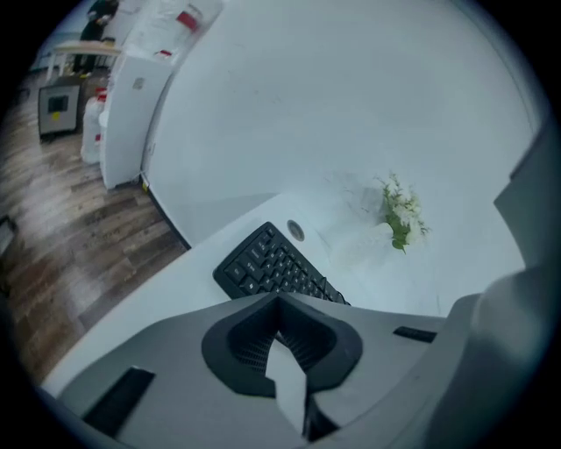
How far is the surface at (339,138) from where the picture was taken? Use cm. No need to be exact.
About 33 centimetres from the camera.

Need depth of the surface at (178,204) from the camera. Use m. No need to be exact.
I'd estimate 0.71 metres.

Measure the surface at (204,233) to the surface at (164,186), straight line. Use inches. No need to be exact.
The distance is about 18 inches.

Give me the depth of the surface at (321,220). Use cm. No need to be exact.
That's 45 centimetres.

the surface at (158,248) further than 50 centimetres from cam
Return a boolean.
true

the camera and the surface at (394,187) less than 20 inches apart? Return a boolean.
true

